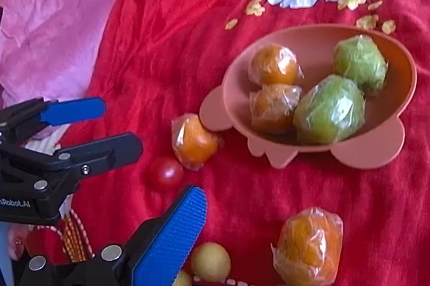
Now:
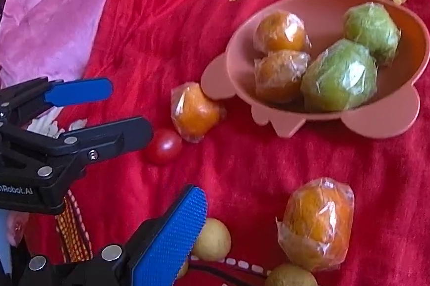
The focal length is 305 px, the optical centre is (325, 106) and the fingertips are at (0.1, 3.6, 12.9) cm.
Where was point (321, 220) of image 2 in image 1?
[312, 246]
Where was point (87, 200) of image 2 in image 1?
[92, 221]
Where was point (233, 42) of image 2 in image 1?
[229, 74]
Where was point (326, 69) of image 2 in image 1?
[316, 105]
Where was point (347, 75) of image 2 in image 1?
[336, 111]
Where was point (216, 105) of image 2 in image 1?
[214, 136]
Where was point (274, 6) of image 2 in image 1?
[267, 37]
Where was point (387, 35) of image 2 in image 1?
[374, 68]
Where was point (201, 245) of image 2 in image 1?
[202, 266]
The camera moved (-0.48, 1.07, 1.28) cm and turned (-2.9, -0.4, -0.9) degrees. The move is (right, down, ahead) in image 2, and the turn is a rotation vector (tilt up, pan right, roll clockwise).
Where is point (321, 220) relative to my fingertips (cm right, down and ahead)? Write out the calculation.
In image 1: (312, 246)
Lens distortion: too large to triangulate
Depth by eye ≈ 12.6 cm
Right of the camera ≈ -0.2 cm
Down from the camera ≈ 5.0 cm
From the fingertips = (right, down, depth) − fingertips = (-0.2, 5.0, 12.6) − (0.1, 3.6, 12.9) = (-0.3, 1.4, -0.3) cm
If I closed now, would that point be between the fingertips? maybe
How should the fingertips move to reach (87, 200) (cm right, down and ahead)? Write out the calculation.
In image 1: (92, 221)
Lens distortion: too large to triangulate
Depth by eye ≈ 18.2 cm
Right of the camera ≈ -19.2 cm
Down from the camera ≈ 7.6 cm
From the fingertips = (right, down, depth) − fingertips = (-19.2, 7.6, 18.2) − (0.1, 3.6, 12.9) = (-19.3, 4.0, 5.3) cm
If I closed now, would that point be between the fingertips? no
